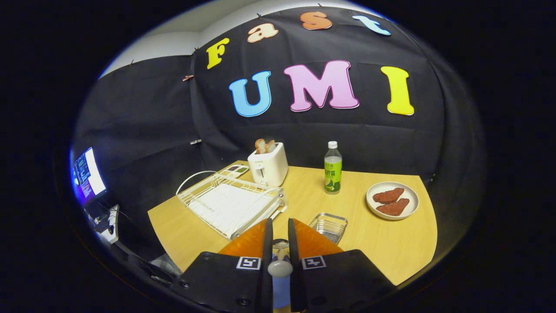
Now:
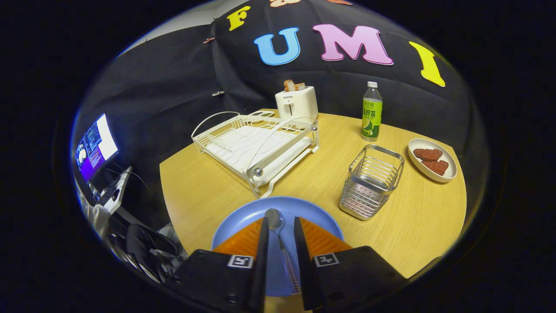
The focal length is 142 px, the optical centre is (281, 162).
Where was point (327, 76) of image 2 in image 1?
[295, 128]
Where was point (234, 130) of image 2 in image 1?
[213, 188]
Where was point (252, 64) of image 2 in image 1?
[227, 113]
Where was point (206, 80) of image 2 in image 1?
[184, 125]
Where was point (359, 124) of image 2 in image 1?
[325, 175]
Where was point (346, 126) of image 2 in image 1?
[313, 180]
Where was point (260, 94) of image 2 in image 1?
[235, 144]
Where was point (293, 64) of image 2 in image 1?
[265, 116]
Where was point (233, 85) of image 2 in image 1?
[210, 134]
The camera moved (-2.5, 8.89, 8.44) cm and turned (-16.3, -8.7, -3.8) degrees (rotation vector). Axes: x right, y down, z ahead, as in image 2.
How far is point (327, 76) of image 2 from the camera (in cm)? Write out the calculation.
In image 1: (295, 128)
Lens distortion: too large to triangulate
Depth by eye: about 53.5 cm
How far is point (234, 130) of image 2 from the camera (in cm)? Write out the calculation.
In image 1: (213, 188)
Lens distortion: too large to triangulate
Depth by eye: about 61.9 cm
